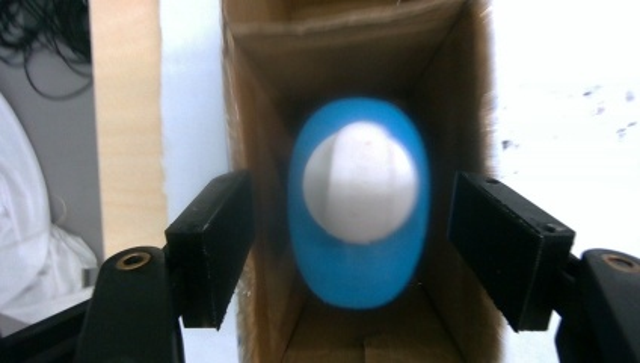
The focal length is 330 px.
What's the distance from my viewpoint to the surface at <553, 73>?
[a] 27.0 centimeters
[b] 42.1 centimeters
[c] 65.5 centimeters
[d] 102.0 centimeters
[a]
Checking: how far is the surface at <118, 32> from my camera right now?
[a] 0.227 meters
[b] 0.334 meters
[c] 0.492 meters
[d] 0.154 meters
[b]
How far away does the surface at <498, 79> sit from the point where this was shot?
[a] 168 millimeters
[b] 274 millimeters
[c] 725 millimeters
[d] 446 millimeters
[b]
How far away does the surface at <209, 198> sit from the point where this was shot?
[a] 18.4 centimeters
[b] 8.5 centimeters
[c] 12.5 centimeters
[b]
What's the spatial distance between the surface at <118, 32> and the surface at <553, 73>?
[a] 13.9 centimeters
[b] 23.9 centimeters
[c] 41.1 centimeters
[c]
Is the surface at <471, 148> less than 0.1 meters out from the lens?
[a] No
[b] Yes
[a]
